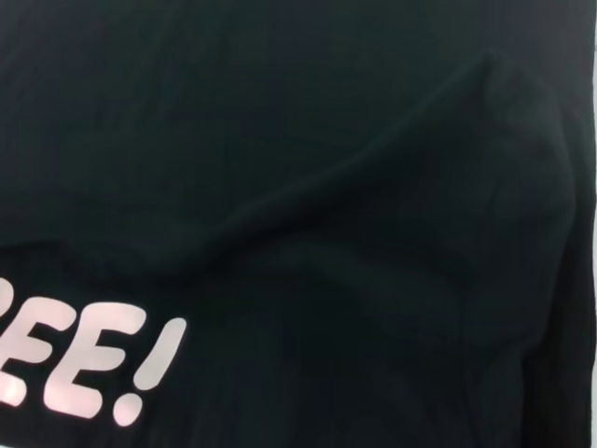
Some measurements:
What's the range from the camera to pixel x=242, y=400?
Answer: 22.9 cm
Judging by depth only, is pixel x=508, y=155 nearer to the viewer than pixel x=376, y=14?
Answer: yes
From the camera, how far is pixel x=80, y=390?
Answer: 25.3 cm
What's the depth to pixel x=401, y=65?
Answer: 30.1 cm
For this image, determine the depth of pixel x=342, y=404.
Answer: 21.6 cm
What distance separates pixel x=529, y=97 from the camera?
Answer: 26.7 cm
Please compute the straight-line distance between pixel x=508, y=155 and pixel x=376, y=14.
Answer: 12.7 cm
